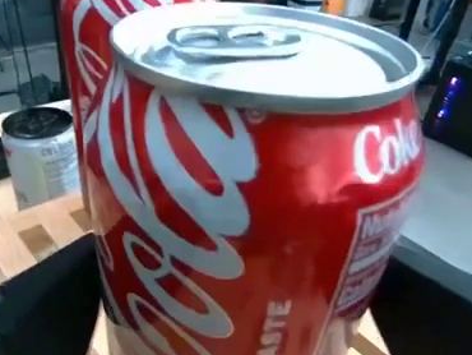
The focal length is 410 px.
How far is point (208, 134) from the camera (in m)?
0.061
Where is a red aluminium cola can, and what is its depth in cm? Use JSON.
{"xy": [255, 152], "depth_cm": 6.0}
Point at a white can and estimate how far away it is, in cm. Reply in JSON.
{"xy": [37, 128], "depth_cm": 33.0}
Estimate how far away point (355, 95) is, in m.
0.060
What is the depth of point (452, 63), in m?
2.331
